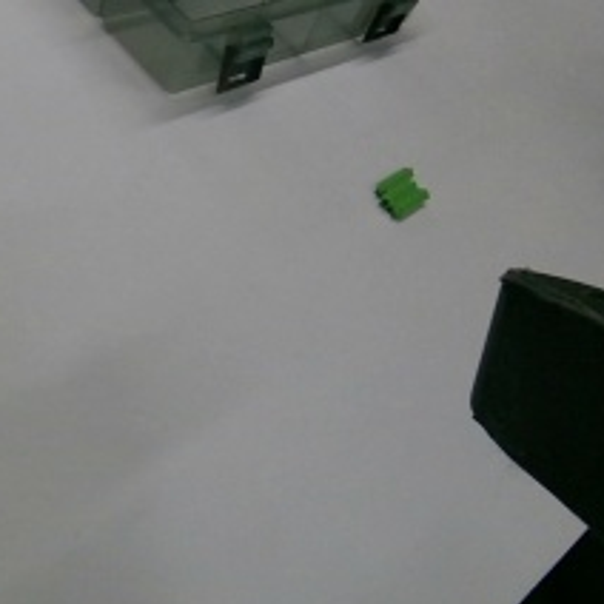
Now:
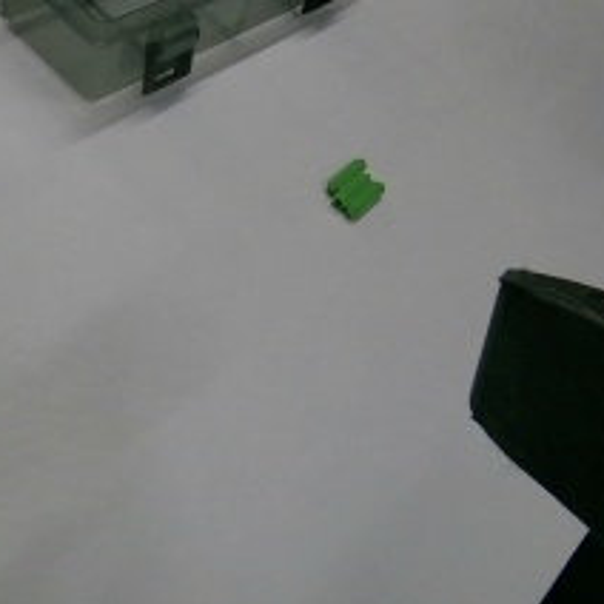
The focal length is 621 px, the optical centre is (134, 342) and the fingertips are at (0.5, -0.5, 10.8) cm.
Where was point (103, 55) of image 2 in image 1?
[187, 52]
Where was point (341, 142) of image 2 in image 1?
[392, 153]
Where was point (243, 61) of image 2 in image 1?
[307, 76]
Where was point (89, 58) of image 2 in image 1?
[173, 55]
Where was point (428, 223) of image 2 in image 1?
[468, 230]
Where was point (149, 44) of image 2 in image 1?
[228, 46]
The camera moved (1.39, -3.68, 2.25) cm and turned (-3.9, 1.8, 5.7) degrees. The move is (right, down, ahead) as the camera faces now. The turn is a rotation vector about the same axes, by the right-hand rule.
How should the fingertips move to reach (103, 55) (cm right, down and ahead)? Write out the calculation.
In image 1: (187, 52)
Lens distortion: small
Corrected for the turn = (187, 52) rotated by (3.9, -1.8, -5.7) degrees = (137, -4)
Parallax in y = -4 - 55 = -59 px
Pixels from centre = -4 - 342 = -346 px
Depth = (focal length * move down - pixels from centre * move ahead) / parallax = (621 * (-3.68) - (-346) * 2.25) / (-59) = (-2285.28 - (-778.5)) / (-59) = -1506.78 / (-59) = 25.5 cm
Right of the camera = (x - centre x) * depth / focal length = (103 - 134) * 25.5 / 621 = -1.3 cm
Down from the camera = (y - centre y) * depth / focal length = (55 - 342) * 25.5 / 621 = -11.8 cm
From the fingertips = (right, down, depth) - fingertips = (-1.3, -11.8, 25.5) - (0.5, -0.5, 10.8) = (-1.8, -11.3, 14.7) cm
Between the fingers? no
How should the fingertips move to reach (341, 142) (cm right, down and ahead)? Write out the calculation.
In image 1: (392, 153)
Lens distortion: small
Corrected for the turn = (392, 153) rotated by (3.9, -1.8, -5.7) degrees = (353, 84)
Parallax in y = 84 - 142 = -58 px
Pixels from centre = 84 - 342 = -258 px
Depth = (focal length * move down - pixels from centre * move ahead) / parallax = (621 * (-3.68) - (-258) * 2.25) / (-58) = (-2285.28 - (-580.5)) / (-58) = -1704.78 / (-58) = 29.4 cm
Right of the camera = (x - centre x) * depth / focal length = (341 - 134) * 29.4 / 621 = 9.8 cm
Down from the camera = (y - centre y) * depth / focal length = (142 - 342) * 29.4 / 621 = -9.5 cm
From the fingertips = (right, down, depth) - fingertips = (9.8, -9.5, 29.4) - (0.5, -0.5, 10.8) = (9.3, -9.0, 18.6) cm
Between the fingers? no
